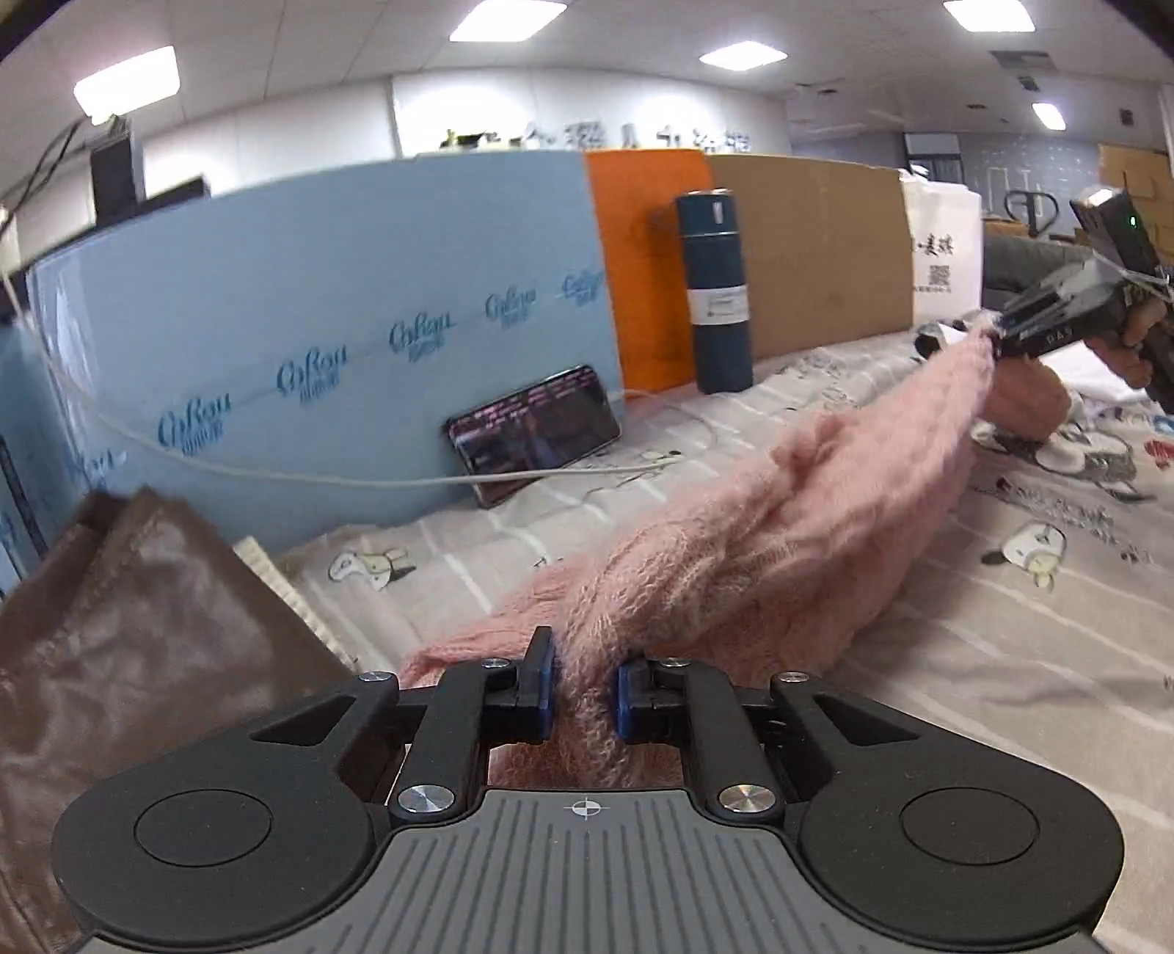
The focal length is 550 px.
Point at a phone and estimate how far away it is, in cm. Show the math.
Pixel: (548, 425)
Edge pixels: (517, 391), (548, 469)
Size in the image = √((548 - 517)² + (469 - 391)²) = 84 px
Real size ≈ 6.7 cm
Distance from the camera = focal length · real size / size in the image = 550 · 6.7 / 84 = 43.9 cm
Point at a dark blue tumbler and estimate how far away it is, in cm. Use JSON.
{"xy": [706, 216], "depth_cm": 48.2}
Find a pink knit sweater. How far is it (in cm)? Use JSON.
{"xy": [760, 571], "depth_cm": 14.2}
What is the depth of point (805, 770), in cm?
7.2
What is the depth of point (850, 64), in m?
3.380
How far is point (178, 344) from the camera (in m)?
0.245
